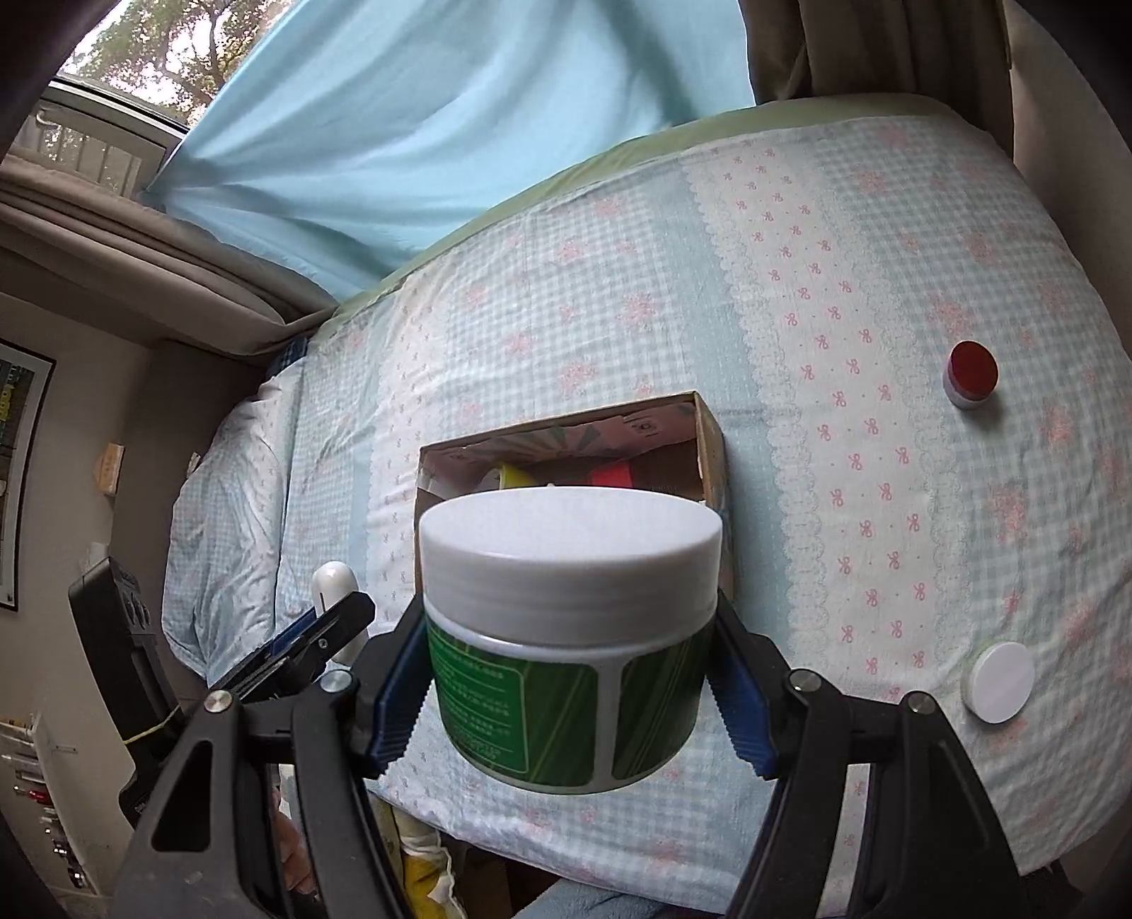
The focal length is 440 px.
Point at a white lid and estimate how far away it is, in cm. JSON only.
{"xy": [528, 566], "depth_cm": 6.7}
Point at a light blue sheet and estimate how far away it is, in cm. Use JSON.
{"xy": [281, 164], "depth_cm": 62.7}
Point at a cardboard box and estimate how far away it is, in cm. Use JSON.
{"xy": [670, 438], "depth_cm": 40.6}
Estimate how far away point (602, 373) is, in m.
0.483
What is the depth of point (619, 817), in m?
0.357
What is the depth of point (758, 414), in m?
0.384
